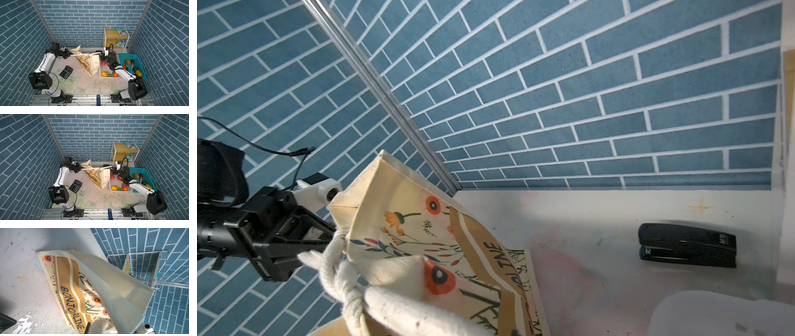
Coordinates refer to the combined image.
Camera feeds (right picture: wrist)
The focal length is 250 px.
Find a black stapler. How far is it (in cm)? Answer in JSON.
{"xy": [686, 244], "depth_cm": 31.5}
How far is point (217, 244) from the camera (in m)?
0.27
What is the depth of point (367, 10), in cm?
55.4
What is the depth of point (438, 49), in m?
0.52
